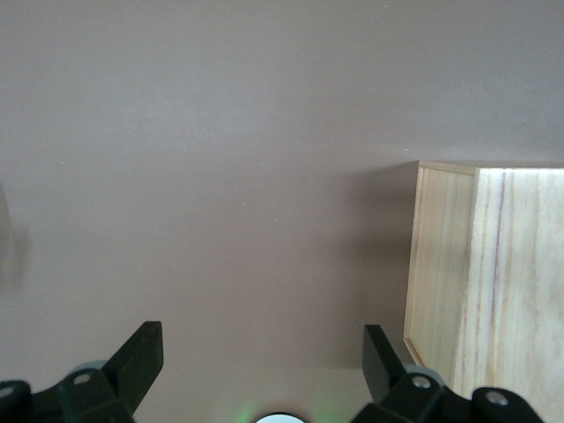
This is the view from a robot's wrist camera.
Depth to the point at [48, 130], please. It's roughly 24.3 in from the lens.
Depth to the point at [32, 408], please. It's roughly 3.9 in from the lens.
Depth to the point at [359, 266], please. It's roughly 25.1 in from the lens.
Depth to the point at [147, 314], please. It's roughly 26.7 in from the lens.
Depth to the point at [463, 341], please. It's roughly 16.9 in from the lens.
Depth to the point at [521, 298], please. It's roughly 16.4 in from the lens.
